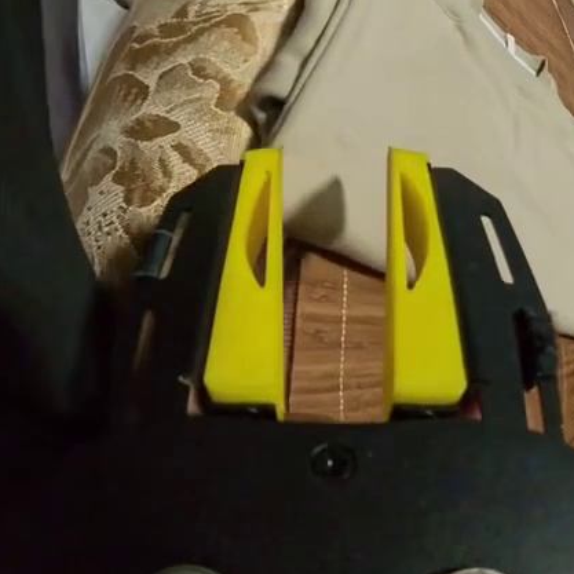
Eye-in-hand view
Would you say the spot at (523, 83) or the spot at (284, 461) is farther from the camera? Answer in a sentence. Between the spot at (523, 83) and the spot at (284, 461), the object deeper in the scene is the spot at (523, 83).
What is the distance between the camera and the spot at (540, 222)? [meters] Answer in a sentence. The camera is separated from the spot at (540, 222) by 0.344 metres.
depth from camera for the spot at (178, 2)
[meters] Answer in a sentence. The estimated depth of the spot at (178, 2) from the camera is 0.231 metres.
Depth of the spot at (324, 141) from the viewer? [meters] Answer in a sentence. The estimated depth of the spot at (324, 141) from the camera is 0.208 metres.
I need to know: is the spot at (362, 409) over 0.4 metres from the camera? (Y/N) N
